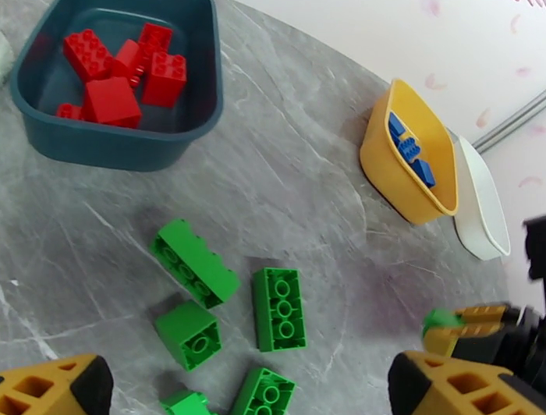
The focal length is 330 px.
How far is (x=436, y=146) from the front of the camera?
53.3 centimetres

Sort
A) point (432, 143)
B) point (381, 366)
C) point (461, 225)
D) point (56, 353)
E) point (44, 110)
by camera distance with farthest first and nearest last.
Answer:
point (432, 143)
point (461, 225)
point (381, 366)
point (44, 110)
point (56, 353)

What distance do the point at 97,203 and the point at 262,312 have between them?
148 mm

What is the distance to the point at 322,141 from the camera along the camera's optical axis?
0.394m

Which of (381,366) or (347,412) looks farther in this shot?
(381,366)

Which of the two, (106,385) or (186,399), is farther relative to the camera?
(186,399)

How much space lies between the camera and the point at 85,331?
0.574 feet

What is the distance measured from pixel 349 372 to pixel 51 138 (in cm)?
30.9

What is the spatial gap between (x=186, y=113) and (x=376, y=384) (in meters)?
0.320

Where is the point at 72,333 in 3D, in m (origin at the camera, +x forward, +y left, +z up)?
(0.169, 0.128, -0.081)

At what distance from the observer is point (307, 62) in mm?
470

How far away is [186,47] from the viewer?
0.327m

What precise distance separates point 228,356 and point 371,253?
8.05 inches

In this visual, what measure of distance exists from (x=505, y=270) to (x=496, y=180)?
246 millimetres

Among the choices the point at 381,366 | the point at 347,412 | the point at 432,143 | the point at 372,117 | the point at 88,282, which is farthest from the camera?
the point at 432,143

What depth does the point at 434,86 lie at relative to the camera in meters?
0.632

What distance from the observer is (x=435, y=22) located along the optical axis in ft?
1.587

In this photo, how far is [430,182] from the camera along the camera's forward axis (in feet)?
1.472

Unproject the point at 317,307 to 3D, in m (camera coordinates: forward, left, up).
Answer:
(0.285, -0.041, -0.090)

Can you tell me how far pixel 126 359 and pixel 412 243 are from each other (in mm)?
368

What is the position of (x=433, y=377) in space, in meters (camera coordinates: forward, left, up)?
(0.069, -0.043, -0.044)

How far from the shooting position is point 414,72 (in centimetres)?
60.0

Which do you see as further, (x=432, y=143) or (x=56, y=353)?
(x=432, y=143)
